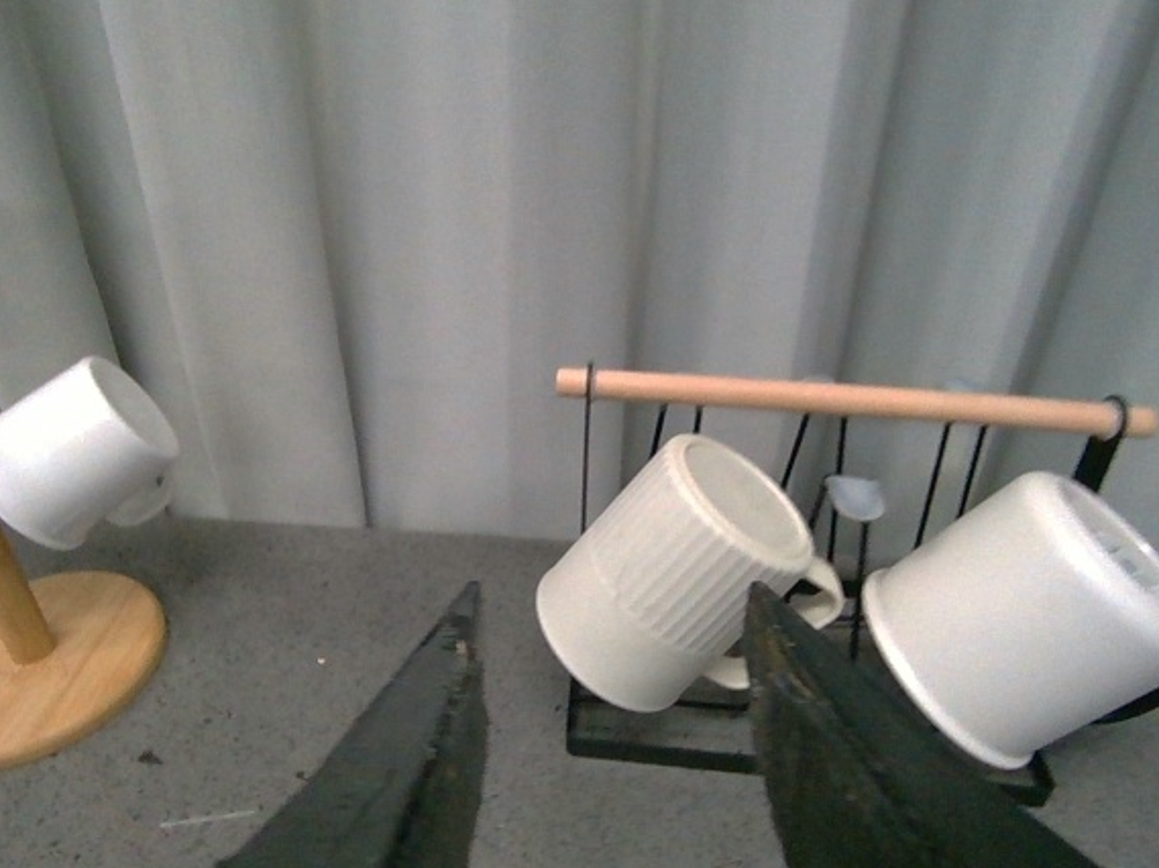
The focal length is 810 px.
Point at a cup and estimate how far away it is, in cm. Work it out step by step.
Position in the image: (642, 604)
Edge pixels: (591, 690), (785, 495)
Apparent size = √((785 - 591)² + (690 - 495)²) = 275 px
Actual size ≈ 11.6 cm
Depth = focal length × actual size / apparent size = 810 × 11.6 / 275 = 34.2 cm
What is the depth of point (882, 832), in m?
0.07
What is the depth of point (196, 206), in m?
0.41
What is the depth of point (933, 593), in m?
0.32
